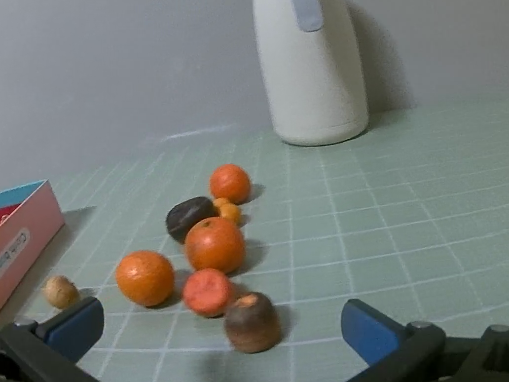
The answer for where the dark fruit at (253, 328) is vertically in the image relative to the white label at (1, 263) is down.
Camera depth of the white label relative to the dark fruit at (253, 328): farther.
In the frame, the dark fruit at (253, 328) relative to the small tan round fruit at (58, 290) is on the right.
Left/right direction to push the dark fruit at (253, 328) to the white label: left.
